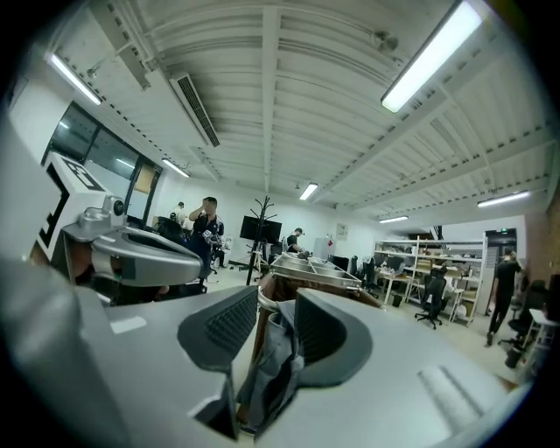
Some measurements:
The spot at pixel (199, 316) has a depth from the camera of 5.3cm.
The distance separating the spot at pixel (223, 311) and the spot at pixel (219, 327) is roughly 1.1cm.
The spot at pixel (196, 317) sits 5.2cm from the camera.
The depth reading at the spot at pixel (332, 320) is 5.9cm.
